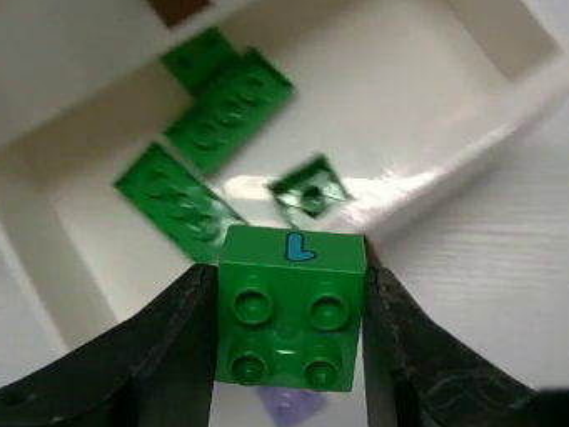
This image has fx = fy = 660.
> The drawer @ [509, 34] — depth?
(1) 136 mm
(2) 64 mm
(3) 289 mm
3
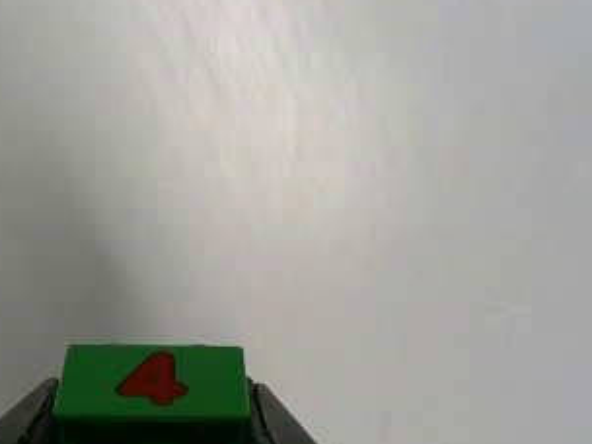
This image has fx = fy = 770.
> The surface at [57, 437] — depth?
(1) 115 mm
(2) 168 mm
1
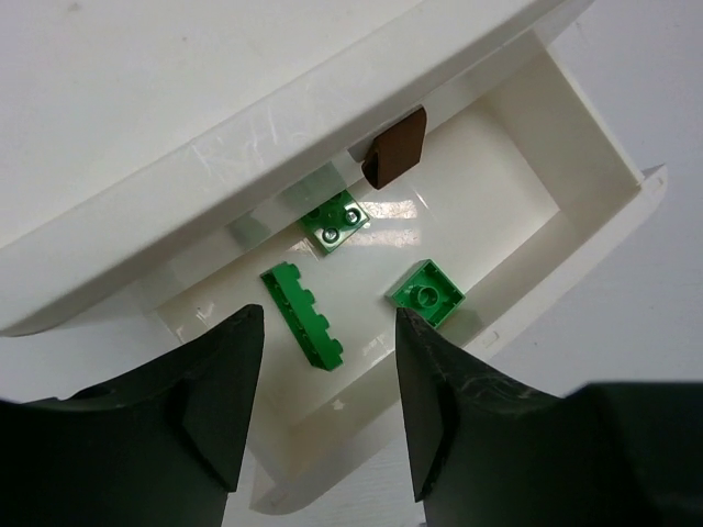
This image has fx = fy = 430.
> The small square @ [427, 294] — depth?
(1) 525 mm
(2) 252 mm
2
